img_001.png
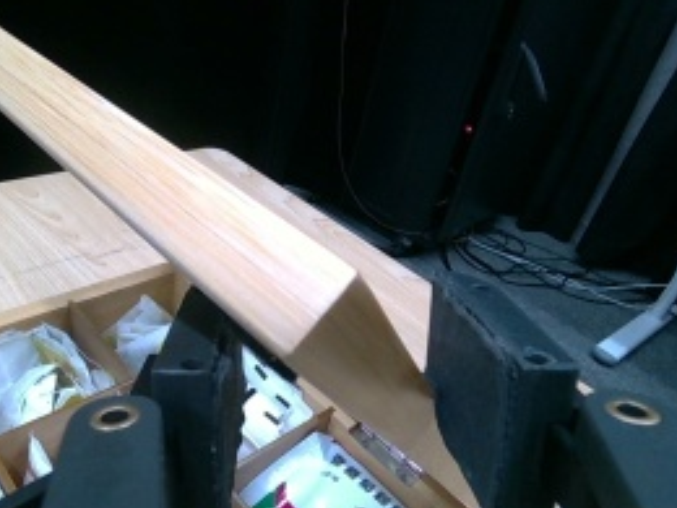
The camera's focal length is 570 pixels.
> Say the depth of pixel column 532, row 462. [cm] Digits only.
7.5
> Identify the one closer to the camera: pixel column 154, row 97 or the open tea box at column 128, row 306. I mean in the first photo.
open tea box at column 128, row 306
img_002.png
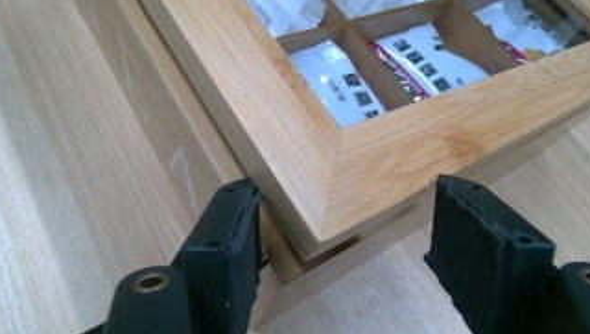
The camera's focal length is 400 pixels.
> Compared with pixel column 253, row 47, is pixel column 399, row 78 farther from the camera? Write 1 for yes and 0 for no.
1
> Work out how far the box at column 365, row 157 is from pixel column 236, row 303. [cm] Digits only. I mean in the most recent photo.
4.5
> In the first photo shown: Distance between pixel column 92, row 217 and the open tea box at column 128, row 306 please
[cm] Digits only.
22.2
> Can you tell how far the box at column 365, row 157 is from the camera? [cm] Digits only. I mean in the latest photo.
9.5
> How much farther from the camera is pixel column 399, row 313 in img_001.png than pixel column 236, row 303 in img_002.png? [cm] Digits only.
42.2
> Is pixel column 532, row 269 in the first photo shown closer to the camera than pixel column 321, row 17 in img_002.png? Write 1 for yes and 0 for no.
0
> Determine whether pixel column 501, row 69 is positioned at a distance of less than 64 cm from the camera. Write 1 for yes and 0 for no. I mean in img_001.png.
0
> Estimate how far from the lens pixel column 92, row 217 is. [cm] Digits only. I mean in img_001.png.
51.4
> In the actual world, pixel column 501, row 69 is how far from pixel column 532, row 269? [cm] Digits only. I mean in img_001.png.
77.7
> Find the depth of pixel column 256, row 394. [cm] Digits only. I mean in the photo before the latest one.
29.2
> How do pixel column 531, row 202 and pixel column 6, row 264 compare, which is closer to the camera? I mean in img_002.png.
pixel column 6, row 264
